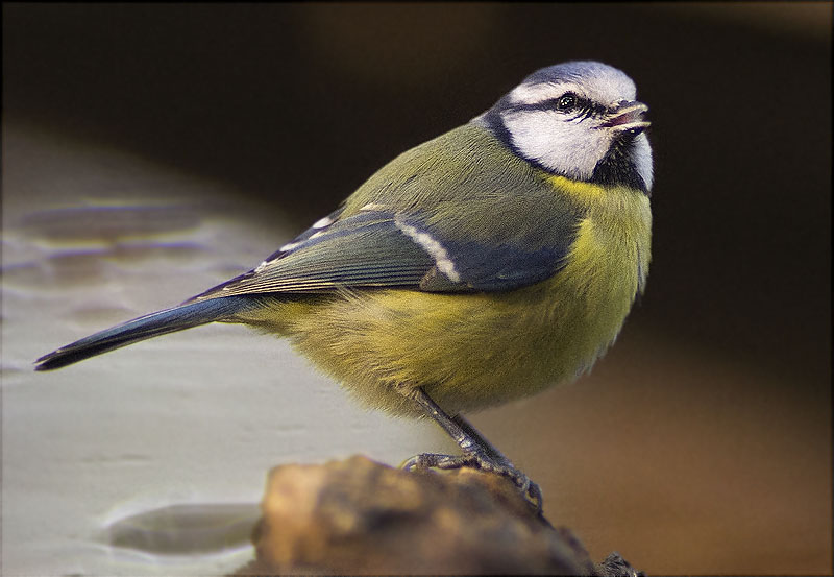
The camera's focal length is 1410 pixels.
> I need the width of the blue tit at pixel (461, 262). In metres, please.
0.064
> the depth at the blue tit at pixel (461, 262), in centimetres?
24.0
